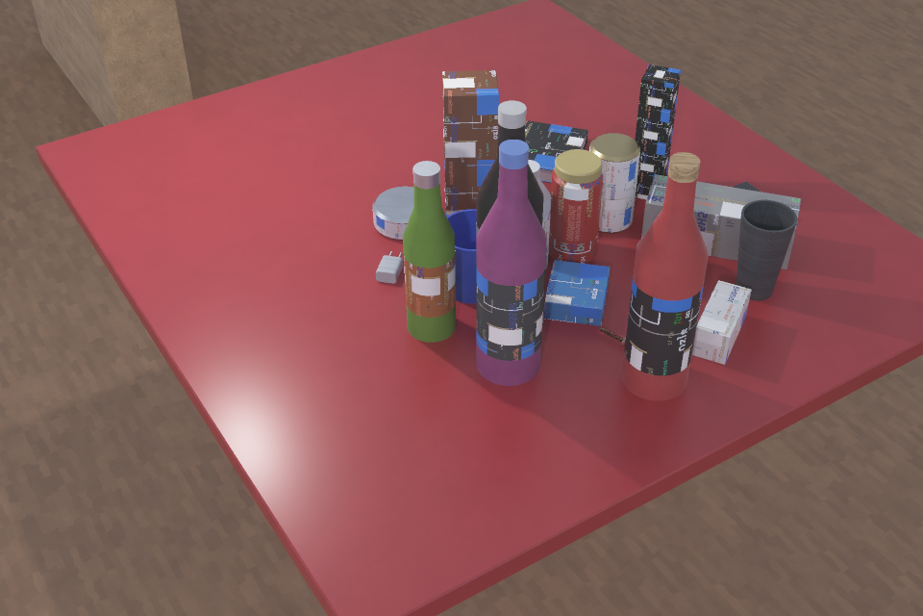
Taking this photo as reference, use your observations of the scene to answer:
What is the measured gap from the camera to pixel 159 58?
9.781ft

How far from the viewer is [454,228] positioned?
1.46 meters

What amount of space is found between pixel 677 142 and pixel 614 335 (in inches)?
18.20

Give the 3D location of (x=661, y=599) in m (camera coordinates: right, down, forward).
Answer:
(0.351, 0.510, 2.010)

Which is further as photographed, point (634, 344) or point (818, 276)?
point (818, 276)

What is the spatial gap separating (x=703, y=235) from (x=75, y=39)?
7.271 ft

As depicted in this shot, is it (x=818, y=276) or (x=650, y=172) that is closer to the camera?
(x=818, y=276)

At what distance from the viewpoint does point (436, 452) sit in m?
1.25

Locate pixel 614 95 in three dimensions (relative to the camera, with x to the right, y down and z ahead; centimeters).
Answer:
(24.5, -33.8, 183.2)

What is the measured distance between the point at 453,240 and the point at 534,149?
1.329 feet

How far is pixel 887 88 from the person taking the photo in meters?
3.35

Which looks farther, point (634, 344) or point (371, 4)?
point (371, 4)

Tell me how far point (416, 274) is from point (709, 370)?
361mm

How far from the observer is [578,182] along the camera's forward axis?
4.631 feet

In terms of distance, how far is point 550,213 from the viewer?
145.1cm

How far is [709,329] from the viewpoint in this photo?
1338 mm

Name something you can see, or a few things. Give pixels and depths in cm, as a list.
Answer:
- box [468,134]: 149.7 cm
- charger [389,269]: 147.1 cm

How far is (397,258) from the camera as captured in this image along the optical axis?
4.882 feet
